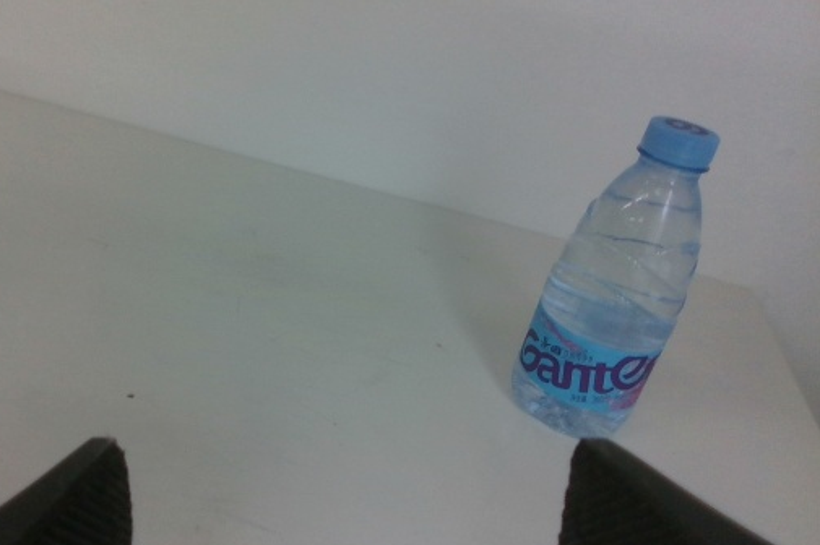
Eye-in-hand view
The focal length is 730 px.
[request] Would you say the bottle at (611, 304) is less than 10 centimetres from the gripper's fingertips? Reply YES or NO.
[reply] NO.
